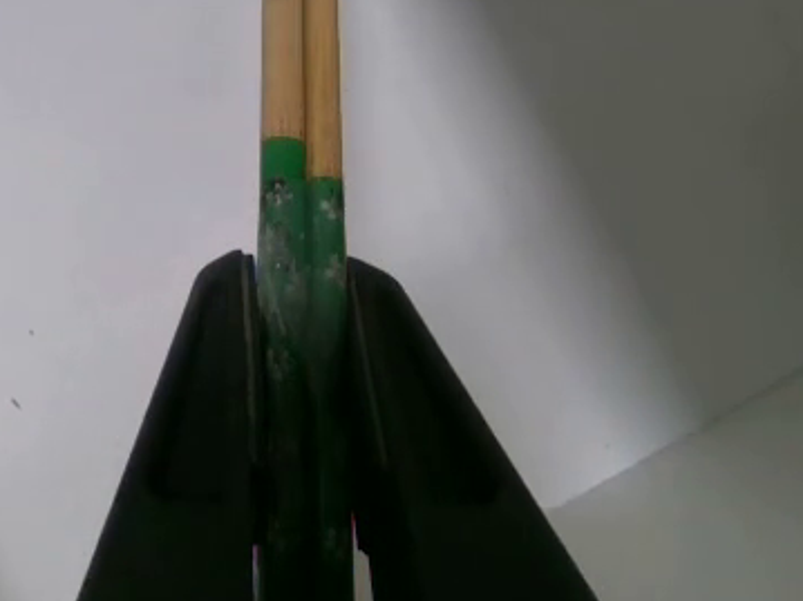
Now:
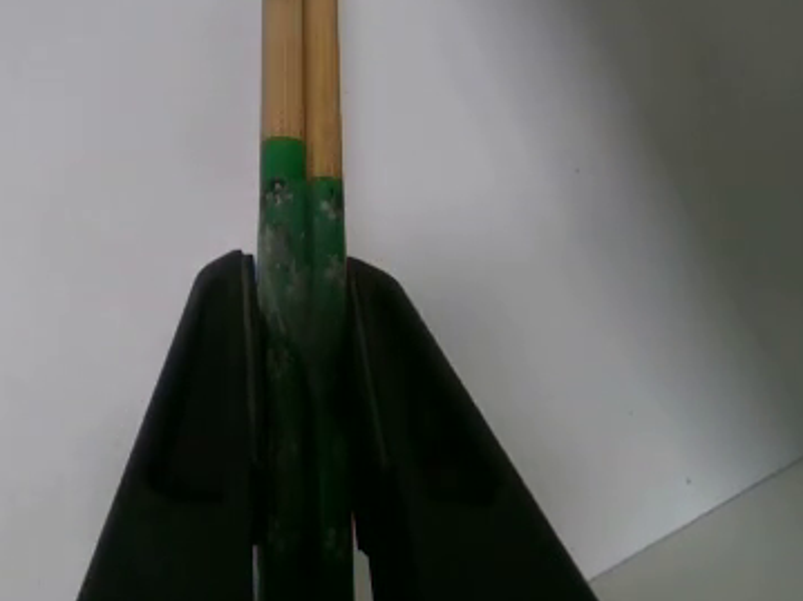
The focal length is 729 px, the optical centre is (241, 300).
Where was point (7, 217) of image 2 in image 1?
[53, 228]
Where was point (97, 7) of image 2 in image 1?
[126, 65]
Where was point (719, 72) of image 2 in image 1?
[627, 115]
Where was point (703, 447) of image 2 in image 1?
[619, 419]
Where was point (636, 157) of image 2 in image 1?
[560, 183]
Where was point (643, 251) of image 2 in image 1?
[566, 258]
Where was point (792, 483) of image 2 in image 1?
[694, 449]
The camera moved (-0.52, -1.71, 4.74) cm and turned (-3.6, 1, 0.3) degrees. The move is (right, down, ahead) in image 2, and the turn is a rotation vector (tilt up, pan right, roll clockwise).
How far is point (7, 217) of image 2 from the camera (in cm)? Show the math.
Match in image 1: (53, 228)
Lens distortion: small
Corrected for the turn = (53, 228) rotated by (3.6, -1, -0.3) degrees = (37, 182)
Disparity in y = 182 - 217 = -35 px
Pixels from centre = 182 - 300 = -118 px
Depth = (focal length × move down - pixels from centre × move ahead) / disparity = (729 × (-1.71) - (-118) × 4.74) / (-35) = (-1246.59 - (-559.32)) / (-35) = -687.27 / (-35) = 19.6 cm
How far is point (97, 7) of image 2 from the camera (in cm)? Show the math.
Match in image 1: (126, 65)
Lens distortion: small
Corrected for the turn = (126, 65) rotated by (3.6, -1, -0.3) degrees = (109, 13)
Disparity in x = 109 - 97 = 12 px
Pixels from centre = 109 - 241 = -132 px
Depth = (focal length × move right - pixels from centre × move ahead) / disparity = (729 × (-0.52) - (-132) × 4.74) / 12 = (-379.08 - (-625.68)) / 12 = 246.6 / 12 = 20.6 cm
